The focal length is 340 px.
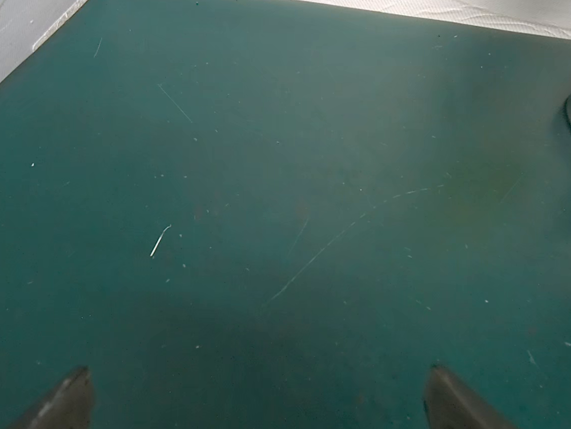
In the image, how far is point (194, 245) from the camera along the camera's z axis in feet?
0.587

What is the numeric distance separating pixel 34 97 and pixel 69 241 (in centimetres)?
13.2

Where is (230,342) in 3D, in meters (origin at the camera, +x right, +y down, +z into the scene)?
(-0.026, 0.054, 0.154)

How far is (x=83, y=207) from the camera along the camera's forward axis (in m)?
0.185

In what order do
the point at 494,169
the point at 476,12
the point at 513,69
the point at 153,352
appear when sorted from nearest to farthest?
the point at 153,352
the point at 494,169
the point at 513,69
the point at 476,12

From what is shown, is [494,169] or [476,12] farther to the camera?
[476,12]

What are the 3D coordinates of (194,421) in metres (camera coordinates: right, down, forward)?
(-0.037, 0.077, 0.136)

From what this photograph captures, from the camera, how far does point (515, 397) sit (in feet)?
0.511

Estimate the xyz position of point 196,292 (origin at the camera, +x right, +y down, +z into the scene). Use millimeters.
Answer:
(-44, 36, 165)

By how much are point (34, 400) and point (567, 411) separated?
22.1cm

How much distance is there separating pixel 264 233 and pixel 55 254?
0.110m

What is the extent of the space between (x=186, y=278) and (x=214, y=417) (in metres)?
0.060

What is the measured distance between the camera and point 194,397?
140mm

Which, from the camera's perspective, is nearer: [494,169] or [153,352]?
[153,352]

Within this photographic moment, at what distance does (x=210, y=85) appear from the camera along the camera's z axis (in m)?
0.256

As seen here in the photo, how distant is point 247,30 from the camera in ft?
1.002

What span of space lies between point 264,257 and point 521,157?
18.9 centimetres

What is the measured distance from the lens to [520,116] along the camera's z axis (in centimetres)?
26.5

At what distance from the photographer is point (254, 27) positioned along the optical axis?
0.309 m

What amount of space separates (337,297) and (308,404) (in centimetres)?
4.7

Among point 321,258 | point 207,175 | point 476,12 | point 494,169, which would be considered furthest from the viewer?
point 476,12

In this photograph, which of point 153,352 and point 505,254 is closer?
point 153,352

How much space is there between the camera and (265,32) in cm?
30.4
